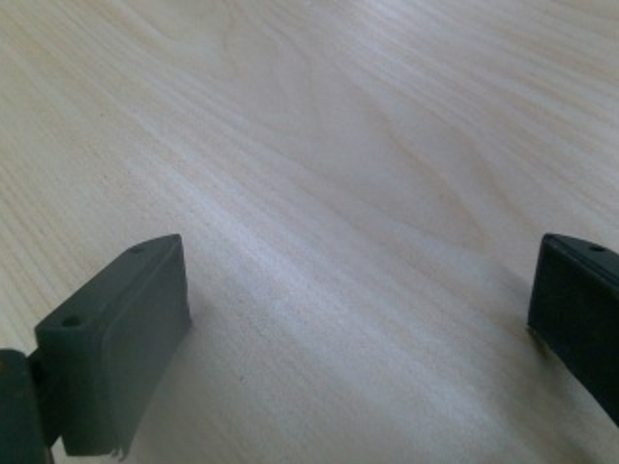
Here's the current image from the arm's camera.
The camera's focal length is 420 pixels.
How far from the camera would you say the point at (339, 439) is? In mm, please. Approx. 90 mm
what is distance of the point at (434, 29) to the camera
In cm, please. Approx. 15.0 cm
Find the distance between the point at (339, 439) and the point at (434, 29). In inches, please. Approx. 5.4 in
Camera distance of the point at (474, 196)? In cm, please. Approx. 11.7 cm
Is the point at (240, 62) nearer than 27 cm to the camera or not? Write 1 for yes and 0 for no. 1
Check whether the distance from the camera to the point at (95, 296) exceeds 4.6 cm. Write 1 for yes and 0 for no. 1
